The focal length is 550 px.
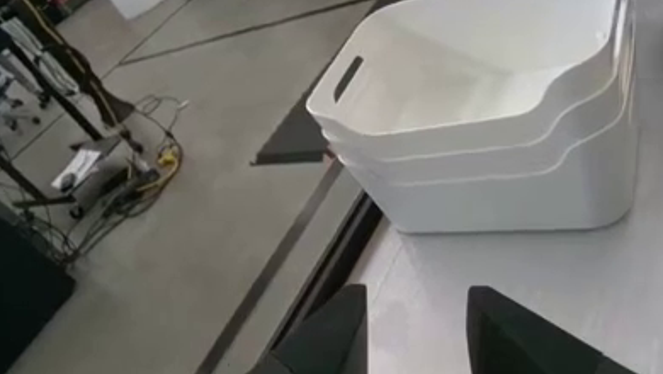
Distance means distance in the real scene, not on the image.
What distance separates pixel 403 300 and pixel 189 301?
5.807ft

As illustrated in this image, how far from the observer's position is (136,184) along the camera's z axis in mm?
2946

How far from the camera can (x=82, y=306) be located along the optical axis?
2.380 metres

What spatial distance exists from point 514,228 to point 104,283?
2.376 meters

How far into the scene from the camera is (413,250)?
41.2 centimetres

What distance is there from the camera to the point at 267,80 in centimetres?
318.4

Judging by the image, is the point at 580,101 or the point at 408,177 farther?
the point at 408,177

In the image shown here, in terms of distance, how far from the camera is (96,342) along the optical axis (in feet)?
6.982

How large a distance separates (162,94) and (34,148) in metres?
1.030

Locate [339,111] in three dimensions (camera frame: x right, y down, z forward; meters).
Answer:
(0.006, -0.054, 0.401)

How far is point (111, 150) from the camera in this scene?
10.328 feet

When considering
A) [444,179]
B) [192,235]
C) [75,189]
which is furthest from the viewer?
[75,189]

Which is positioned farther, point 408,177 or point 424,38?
point 424,38

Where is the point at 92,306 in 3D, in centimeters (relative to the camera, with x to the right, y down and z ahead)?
(-99.3, 50.2, 234.1)

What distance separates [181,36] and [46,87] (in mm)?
1666

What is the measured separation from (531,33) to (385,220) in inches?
7.27

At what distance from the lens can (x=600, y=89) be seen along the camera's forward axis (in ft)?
0.951

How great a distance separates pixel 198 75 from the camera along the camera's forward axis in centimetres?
382.8

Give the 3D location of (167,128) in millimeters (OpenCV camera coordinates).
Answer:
(-972, -347, 3377)

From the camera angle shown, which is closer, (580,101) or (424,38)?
(580,101)

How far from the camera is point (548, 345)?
0.243ft

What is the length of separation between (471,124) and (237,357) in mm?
1531

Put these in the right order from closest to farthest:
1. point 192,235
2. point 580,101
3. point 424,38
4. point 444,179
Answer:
point 580,101 → point 444,179 → point 424,38 → point 192,235
